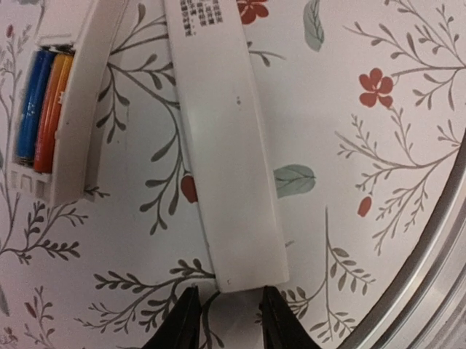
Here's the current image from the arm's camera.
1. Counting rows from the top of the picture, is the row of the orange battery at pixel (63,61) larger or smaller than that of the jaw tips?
Smaller.
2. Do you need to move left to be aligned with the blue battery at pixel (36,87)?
Yes.
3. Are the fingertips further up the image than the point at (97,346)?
Yes.
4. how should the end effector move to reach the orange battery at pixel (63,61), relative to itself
Left: 6.0 centimeters, up: 9.3 centimeters, forward: 1.6 centimeters.
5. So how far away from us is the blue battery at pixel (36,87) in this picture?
7.0 centimeters.
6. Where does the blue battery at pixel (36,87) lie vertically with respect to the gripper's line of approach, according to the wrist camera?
Up: 8.6 centimeters.
